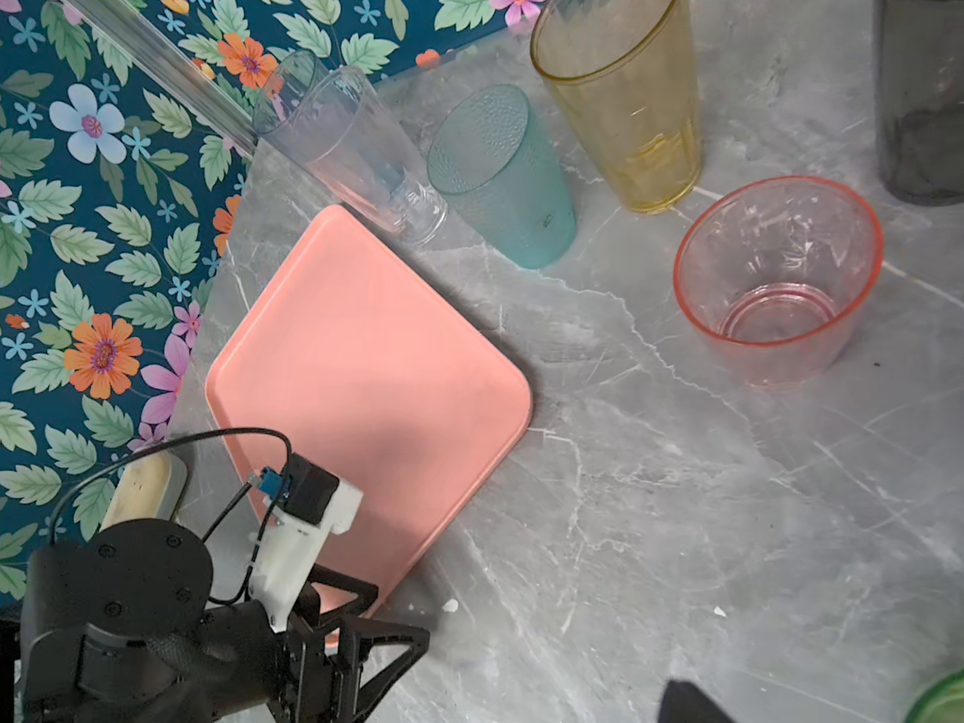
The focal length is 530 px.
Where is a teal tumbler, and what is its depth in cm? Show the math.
Pixel: (490, 160)
Endpoints: (459, 104), (546, 264)
Size in the image = sqrt((546 - 459)^2 + (264 - 104)^2) = 182 px
True size ≈ 12.6 cm
Depth = focal length * true size / size in the image = 530 * 12.6 / 182 = 36.7 cm
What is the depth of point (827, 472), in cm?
28.4
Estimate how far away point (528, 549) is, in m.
0.366
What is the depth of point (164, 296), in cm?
75.7
